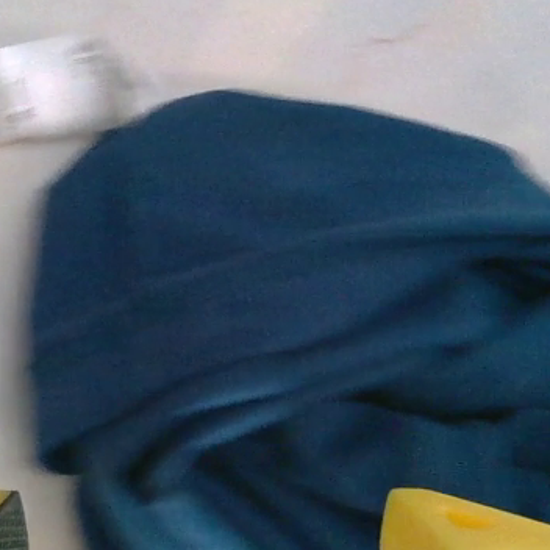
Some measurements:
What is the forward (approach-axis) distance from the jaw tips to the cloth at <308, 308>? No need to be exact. around 8 cm
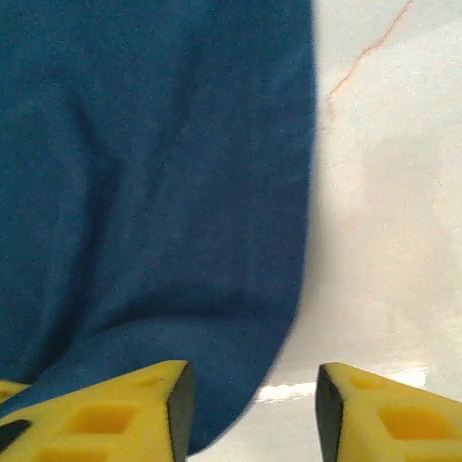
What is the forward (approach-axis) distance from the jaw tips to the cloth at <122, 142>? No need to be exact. around 12 cm
